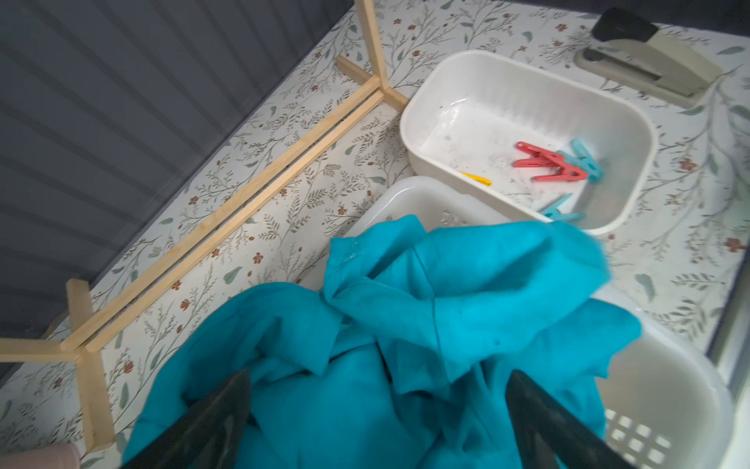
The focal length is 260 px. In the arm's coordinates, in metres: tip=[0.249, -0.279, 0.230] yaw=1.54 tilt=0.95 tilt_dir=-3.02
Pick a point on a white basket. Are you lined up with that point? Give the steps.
White basket: pixel (485, 101)
Spot straight below the gripper: (418, 378)
Error right in the picture ≈ 0.121 m
Error up in the picture ≈ 0.325 m
Picture right, in the arm's axes = (cos(yaw), sin(yaw)) = (cos(1.54), sin(1.54)) = (0.031, 1.000)
Picture up, in the arm's axes = (-sin(yaw), cos(yaw)) = (-1.000, 0.031)
Move = error right × picture right + error up × picture up = 0.121 × (0.031, 1.000) + 0.325 × (-1.000, 0.031) = (-0.321, 0.131) m
Target = tip + move = (0.249, -0.279) + (-0.321, 0.131) = (-0.072, -0.148) m
Length of the move = √((-0.321)² + 0.131²) = 0.347 m
Lined up (within 0.02 m)? 0.347 ≥ 0.02, so no
